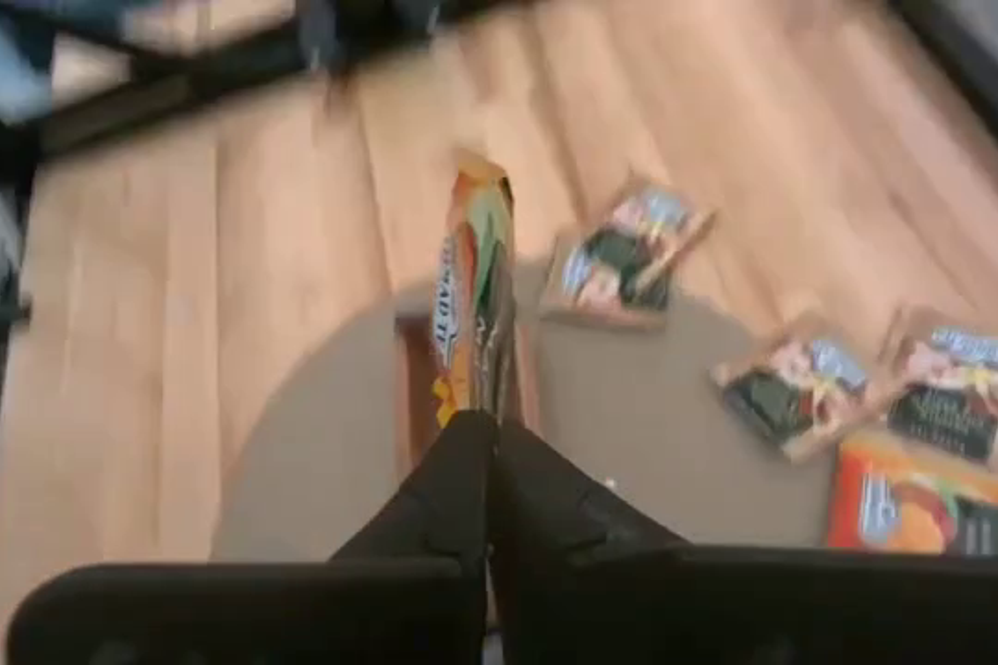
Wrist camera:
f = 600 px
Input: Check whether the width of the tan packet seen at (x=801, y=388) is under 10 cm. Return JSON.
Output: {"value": true}
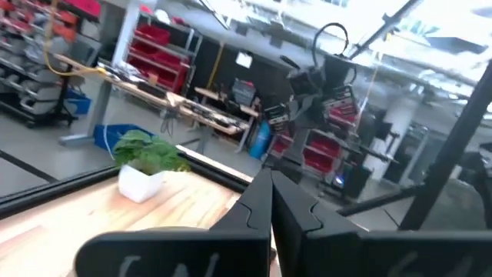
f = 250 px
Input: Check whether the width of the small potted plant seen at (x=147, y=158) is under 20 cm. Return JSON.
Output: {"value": true}
